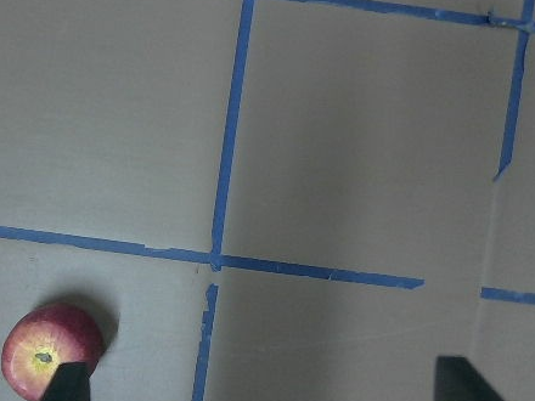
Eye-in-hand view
**Question:** Should the jaws be shifted right to match up with the red apple near <50, 353>?
**Answer:** No

**Question:** Give the along-axis distance from the fingertip plane to the red apple near <50, 353>.
**Answer:** 261 millimeters

